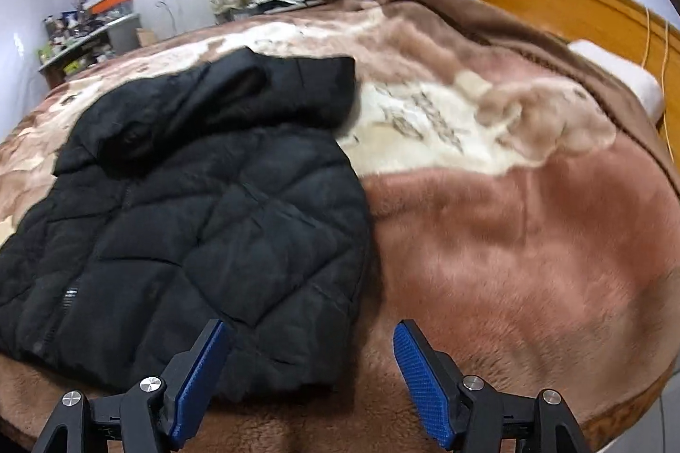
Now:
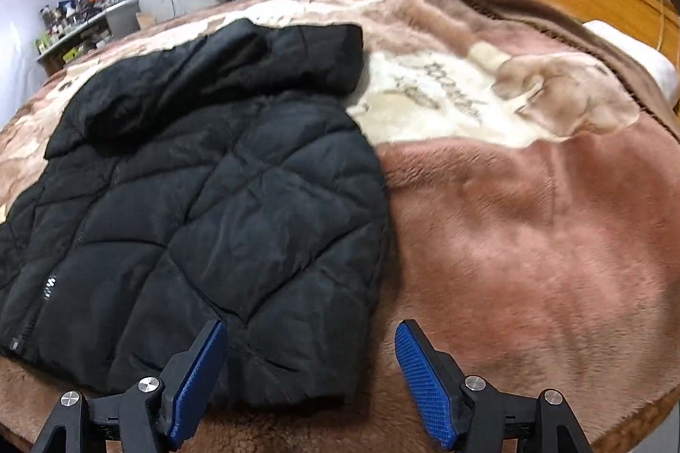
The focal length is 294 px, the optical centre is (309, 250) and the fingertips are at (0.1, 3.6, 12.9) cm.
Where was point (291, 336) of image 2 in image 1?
[290, 339]
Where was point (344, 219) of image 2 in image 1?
[333, 246]
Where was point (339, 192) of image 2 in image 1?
[329, 222]
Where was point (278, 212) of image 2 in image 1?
[278, 238]
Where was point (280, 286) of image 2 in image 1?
[281, 299]
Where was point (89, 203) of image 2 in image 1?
[103, 222]
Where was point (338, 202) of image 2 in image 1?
[328, 231]
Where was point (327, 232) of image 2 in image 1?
[318, 256]
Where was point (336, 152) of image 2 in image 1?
[328, 185]
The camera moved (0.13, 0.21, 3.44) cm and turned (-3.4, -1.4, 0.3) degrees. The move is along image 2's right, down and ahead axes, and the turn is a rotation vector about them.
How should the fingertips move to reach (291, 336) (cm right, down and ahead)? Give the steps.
Same point in image 1: (290, 339)
Lens distortion: small
Without the rotation = (290, 339) rotated by (3.4, 1.4, -0.3) degrees = (298, 320)
Disparity in y = 320 - 336 = -16 px
Pixels from centre = 320 - 250 = 70 px
Depth = (focal length × move down - pixels from centre × move ahead) / disparity = (294 × 0.21 - 70 × 3.44) / (-16) = (61.74 - 240.8) / (-16) = -179.06 / (-16) = 11.2 cm
Right of the camera = (x - centre x) × depth / focal length = (291 - 309) × 11.2 / 294 = -0.7 cm
Down from the camera = (y - centre y) × depth / focal length = (336 - 250) × 11.2 / 294 = 3.3 cm
From the fingertips = (right, down, depth) - fingertips = (-0.7, 3.3, 11.2) - (0.1, 3.6, 12.9) = (-0.8, -0.3, -1.7) cm
Would the fingertips close on that exact spot? yes
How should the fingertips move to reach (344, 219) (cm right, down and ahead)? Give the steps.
Same point in image 1: (333, 246)
Lens distortion: small
Without the rotation = (333, 246) rotated by (3.4, 1.4, -0.3) degrees = (340, 228)
Disparity in y = 228 - 219 = 9 px, too small to triangulate
Depth by eye ≈ 15.4 cm
Right of the camera = (x - centre x) × depth / focal length = (344 - 309) × 15.4 / 294 = 1.8 cm
Down from the camera = (y - centre y) × depth / focal length = (219 - 250) × 15.4 / 294 = -1.6 cm
From the fingertips = (right, down, depth) - fingertips = (1.8, -1.6, 15.4) - (0.1, 3.6, 12.9) = (1.7, -5.2, 2.5) cm
Would the fingertips close on that exact spot? no
